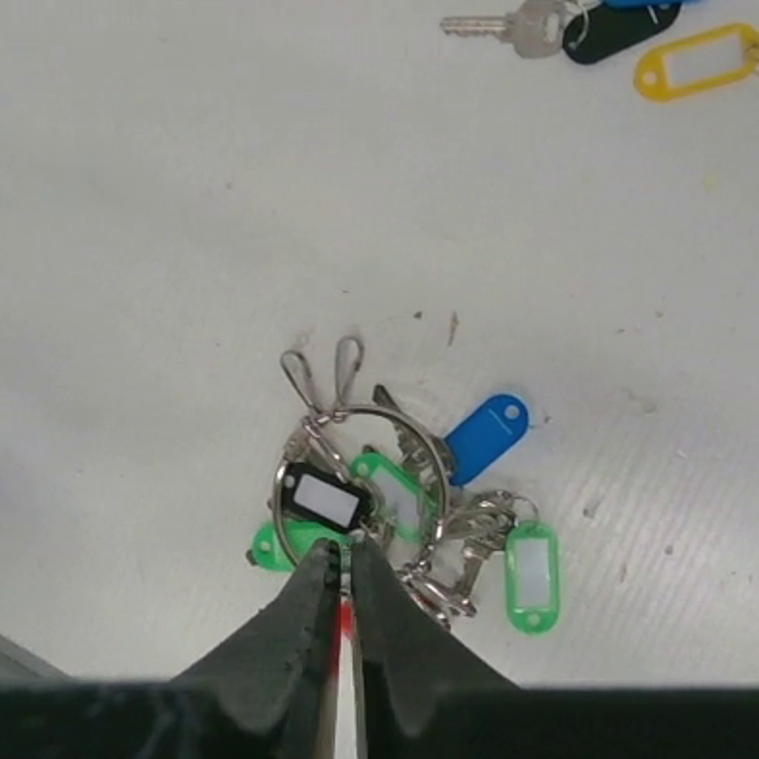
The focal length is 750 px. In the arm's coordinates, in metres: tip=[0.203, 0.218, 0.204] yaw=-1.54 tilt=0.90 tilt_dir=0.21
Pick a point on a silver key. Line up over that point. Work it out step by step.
Silver key: at (532, 29)
Spot straight below the gripper: (444, 508)
Gap right in the picture ≈ 0.038 m
Gap up in the picture ≈ 0.206 m
Picture right, in the arm's axes = (cos(yaw), sin(yaw)) = (cos(-1.54), sin(-1.54)) = (0.031, -1.000)
Picture up, in the arm's axes = (-sin(yaw), cos(yaw)) = (1.000, 0.031)
Move = gap right × picture right + gap up × picture up = 0.038 × (0.031, -1.000) + 0.206 × (1.000, 0.031) = (0.207, -0.032) m
New position = tip + move = (0.203, 0.218) + (0.207, -0.032) = (0.410, 0.186) m
Length of the move = √(0.207² + (-0.032)²) = 0.209 m
Lined up already (within 0.02 m)? 0.209 ≥ 0.02, so no
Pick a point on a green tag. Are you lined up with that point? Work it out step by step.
Green tag: at (532, 576)
Spot straight below the gripper: (444, 508)
Gap right in the picture ≈ 0.037 m
Gap up in the picture ≈ -0.029 m
Picture right, in the arm's axes = (cos(yaw), sin(yaw)) = (cos(-1.54), sin(-1.54)) = (0.031, -1.000)
Picture up, in the arm's axes = (-sin(yaw), cos(yaw)) = (1.000, 0.031)
Move = gap right × picture right + gap up × picture up = 0.037 × (0.031, -1.000) + (-0.029) × (1.000, 0.031) = (-0.028, -0.038) m
New position = tip + move = (0.203, 0.218) + (-0.028, -0.038) = (0.175, 0.180) m
Length of the move = √((-0.028)² + (-0.038)²) = 0.047 m
Lined up (within 0.02 m)? 0.047 ≥ 0.02, so no
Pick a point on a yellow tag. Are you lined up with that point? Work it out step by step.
Yellow tag: at (721, 56)
Spot straight below the gripper: (444, 508)
Gap right in the picture ≈ 0.114 m
Gap up in the picture ≈ 0.186 m
Picture right, in the arm's axes = (cos(yaw), sin(yaw)) = (cos(-1.54), sin(-1.54)) = (0.031, -1.000)
Picture up, in the arm's axes = (-sin(yaw), cos(yaw)) = (1.000, 0.031)
Move = gap right × picture right + gap up × picture up = 0.114 × (0.031, -1.000) + 0.186 × (1.000, 0.031) = (0.190, -0.108) m
New position = tip + move = (0.203, 0.218) + (0.190, -0.108) = (0.393, 0.110) m
Length of the move = √(0.190² + (-0.108)²) = 0.219 m
Lined up (within 0.02 m)? 0.219 ≥ 0.02, so no
